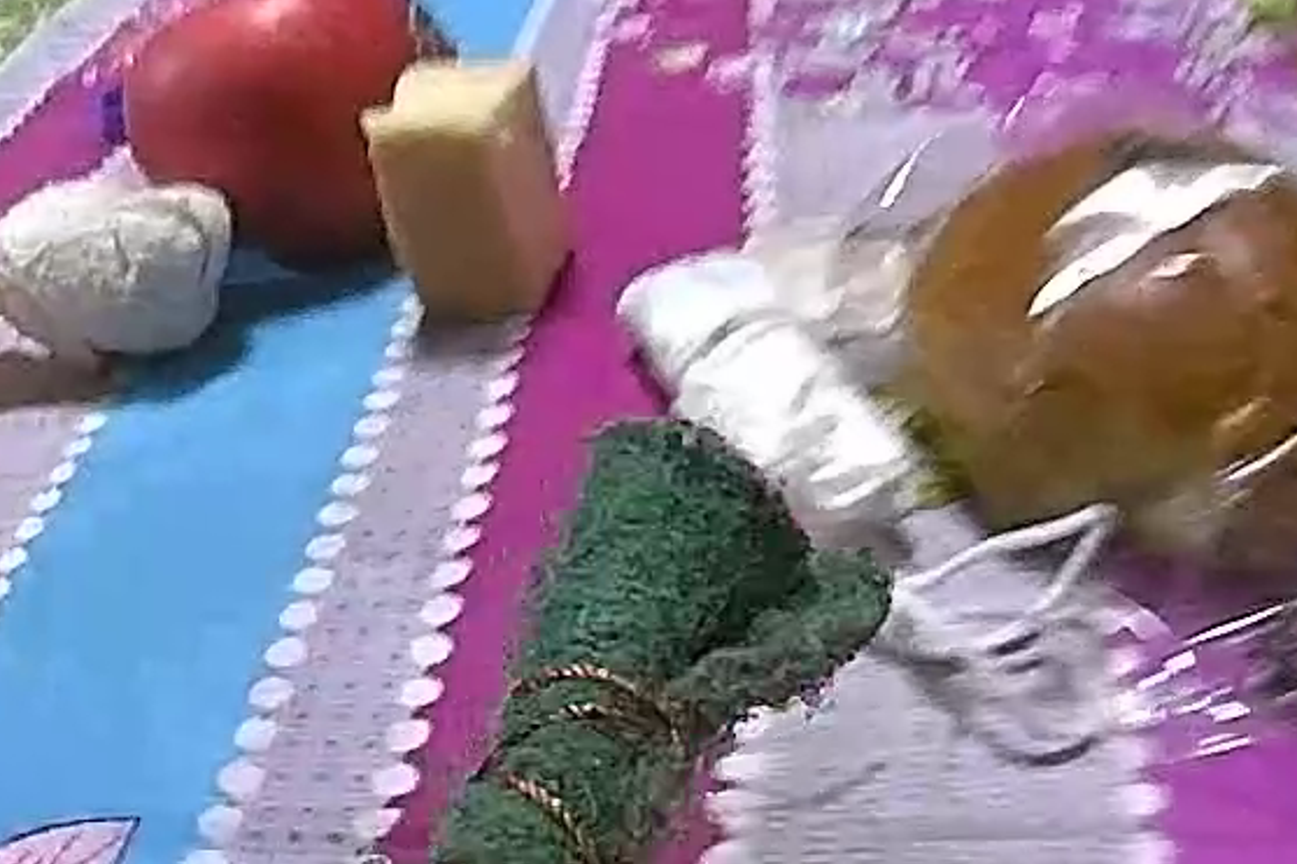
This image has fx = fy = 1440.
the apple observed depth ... 298mm
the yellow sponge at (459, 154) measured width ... 36mm
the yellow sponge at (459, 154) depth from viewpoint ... 267mm
